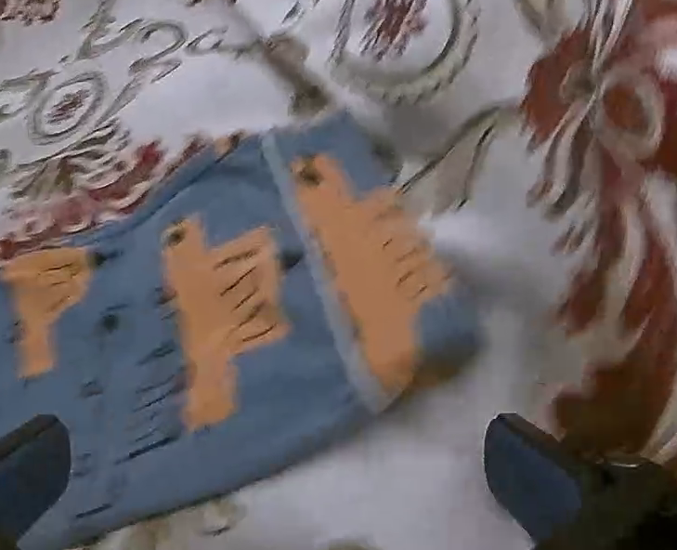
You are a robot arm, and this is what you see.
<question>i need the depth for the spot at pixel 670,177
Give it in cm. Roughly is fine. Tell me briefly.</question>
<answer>The distance between the lens and the spot at pixel 670,177 is 12cm.</answer>
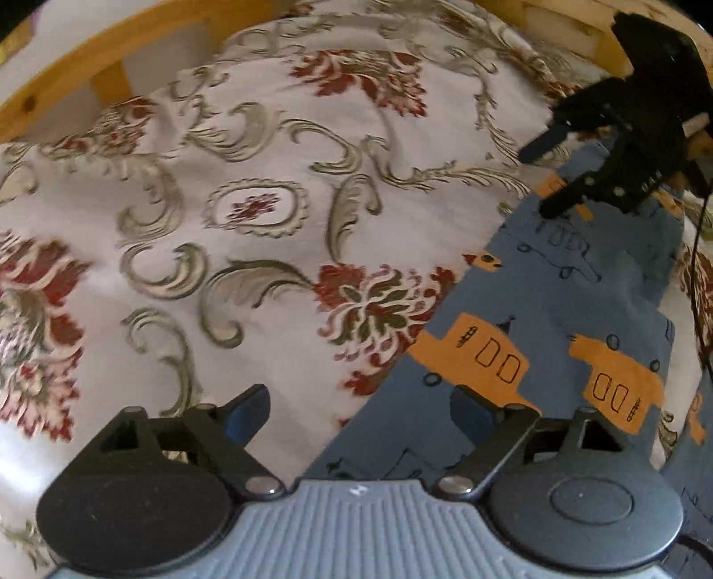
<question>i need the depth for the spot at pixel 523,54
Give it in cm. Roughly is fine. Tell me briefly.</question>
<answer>The distance between the lens and the spot at pixel 523,54 is 26cm.</answer>
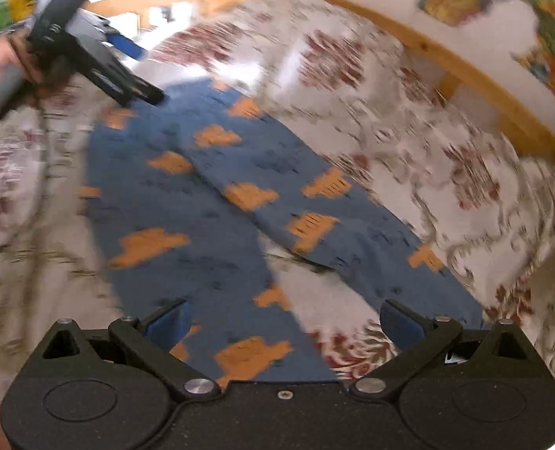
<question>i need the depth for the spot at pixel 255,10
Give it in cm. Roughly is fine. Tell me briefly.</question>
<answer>The distance between the lens and the spot at pixel 255,10 is 56cm.</answer>
